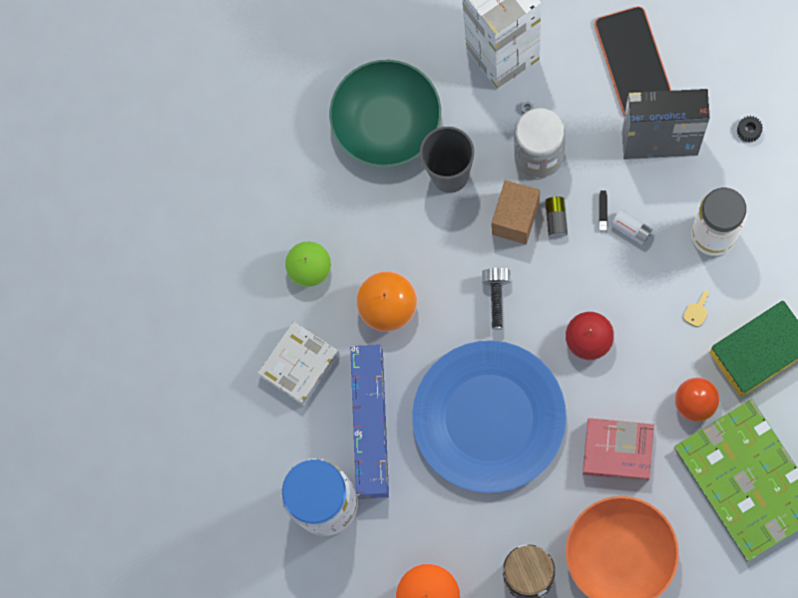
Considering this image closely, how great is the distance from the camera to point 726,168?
250.0 cm

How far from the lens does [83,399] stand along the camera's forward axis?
8.173ft

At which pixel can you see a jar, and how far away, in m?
(539, 143), 2.406 m

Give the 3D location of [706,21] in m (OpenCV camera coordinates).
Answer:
(0.417, -0.376, 2.545)

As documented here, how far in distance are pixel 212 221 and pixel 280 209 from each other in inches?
3.66

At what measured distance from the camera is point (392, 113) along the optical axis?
2.54 m

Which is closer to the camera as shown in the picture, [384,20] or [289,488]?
[289,488]

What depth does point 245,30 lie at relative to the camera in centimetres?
258.5

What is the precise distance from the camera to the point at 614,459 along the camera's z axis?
94.51 inches

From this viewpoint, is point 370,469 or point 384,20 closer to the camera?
point 370,469

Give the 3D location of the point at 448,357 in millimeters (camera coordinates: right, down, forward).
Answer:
(64, 76, 2453)

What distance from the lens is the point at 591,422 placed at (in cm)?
241.3

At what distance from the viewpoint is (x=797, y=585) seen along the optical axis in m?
2.38

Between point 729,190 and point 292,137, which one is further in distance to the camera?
point 292,137

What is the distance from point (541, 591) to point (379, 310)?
0.42 meters

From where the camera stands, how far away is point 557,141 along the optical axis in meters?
2.40

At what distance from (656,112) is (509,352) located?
36.6 cm

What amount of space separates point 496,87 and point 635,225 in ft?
0.89

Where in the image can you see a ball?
(696, 399)
